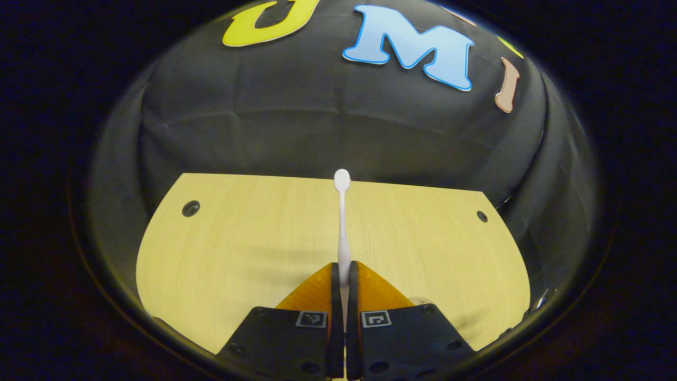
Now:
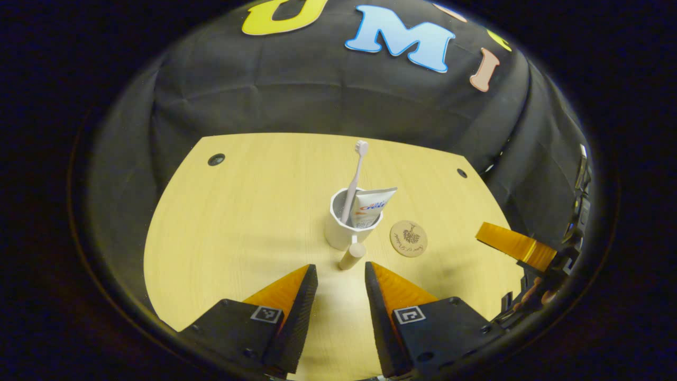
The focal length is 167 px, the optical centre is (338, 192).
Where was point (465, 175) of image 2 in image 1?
[485, 219]
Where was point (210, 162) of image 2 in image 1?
[185, 211]
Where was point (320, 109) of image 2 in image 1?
[314, 144]
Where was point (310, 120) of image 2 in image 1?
[302, 157]
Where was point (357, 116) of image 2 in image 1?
[360, 152]
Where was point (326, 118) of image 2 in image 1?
[321, 154]
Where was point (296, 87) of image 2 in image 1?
[282, 114]
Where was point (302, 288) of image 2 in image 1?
on the gripper
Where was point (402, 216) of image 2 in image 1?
hidden
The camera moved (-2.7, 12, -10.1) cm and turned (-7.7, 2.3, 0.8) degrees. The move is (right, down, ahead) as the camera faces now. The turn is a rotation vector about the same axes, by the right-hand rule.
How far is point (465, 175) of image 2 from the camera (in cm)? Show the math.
Same point in image 1: (485, 219)
Lens distortion: too large to triangulate
Depth by eye ≈ 53.2 cm
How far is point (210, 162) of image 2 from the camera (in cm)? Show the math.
Same point in image 1: (185, 211)
Lens distortion: too large to triangulate
Depth by eye ≈ 37.1 cm
